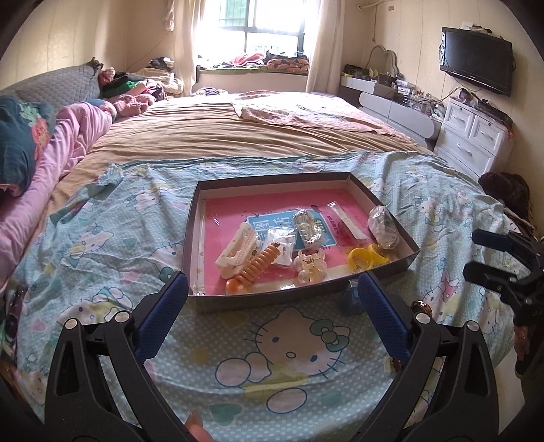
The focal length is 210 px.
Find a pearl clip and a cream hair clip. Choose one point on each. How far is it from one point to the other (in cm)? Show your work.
Pearl clip: pixel (311, 267), depth ≈ 22.7 cm
Cream hair clip: pixel (236, 252), depth ≈ 24.5 cm
Gap in the image plane ≈ 8.7 cm
Depth gap = 24.5 − 22.7 = 1.8 cm
Total distance = √(gap in the image plane² + depth gap²) = √(8.7² + 1.8²) = 8.9 cm
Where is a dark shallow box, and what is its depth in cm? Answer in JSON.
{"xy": [201, 299], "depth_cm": 18.3}
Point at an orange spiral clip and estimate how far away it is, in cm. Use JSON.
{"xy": [257, 267], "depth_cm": 23.1}
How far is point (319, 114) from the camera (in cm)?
94.0
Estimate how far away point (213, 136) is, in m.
0.630
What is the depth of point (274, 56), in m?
2.227
